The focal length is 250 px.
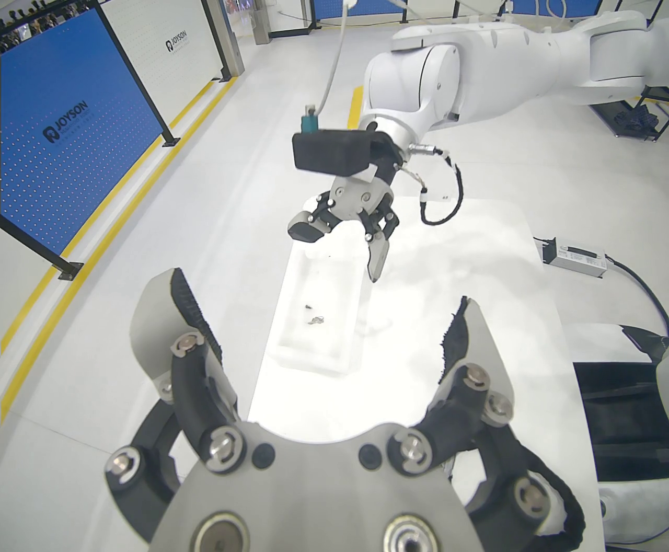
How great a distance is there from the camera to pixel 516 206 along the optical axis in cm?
64.8

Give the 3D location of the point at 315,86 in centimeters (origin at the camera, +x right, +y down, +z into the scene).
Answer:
(-4.6, -211.8, 266.1)

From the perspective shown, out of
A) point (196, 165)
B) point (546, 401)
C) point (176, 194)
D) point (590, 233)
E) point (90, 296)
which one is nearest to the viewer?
point (546, 401)

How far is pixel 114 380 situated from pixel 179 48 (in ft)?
9.890

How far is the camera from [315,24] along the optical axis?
3884 mm

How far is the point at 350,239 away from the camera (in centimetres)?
65.8

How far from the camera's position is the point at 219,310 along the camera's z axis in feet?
4.335

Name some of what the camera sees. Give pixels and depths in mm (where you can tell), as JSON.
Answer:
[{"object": "shallow clear tray", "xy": [313, 366]}, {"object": "ring", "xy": [314, 320]}, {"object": "grey power box", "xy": [580, 257], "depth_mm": 1167}]

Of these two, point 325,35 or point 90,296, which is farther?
point 325,35

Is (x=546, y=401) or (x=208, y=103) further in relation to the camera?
(x=208, y=103)

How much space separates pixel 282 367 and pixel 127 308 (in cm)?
136.0

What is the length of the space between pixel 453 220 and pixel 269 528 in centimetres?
72.9

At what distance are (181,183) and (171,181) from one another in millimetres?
115

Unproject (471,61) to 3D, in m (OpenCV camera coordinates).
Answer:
(0.174, -0.251, 0.268)

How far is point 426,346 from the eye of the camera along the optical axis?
0.493 metres

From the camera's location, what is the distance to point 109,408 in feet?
3.608

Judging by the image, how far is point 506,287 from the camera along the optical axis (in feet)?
1.766

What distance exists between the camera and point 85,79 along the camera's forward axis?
1522 millimetres
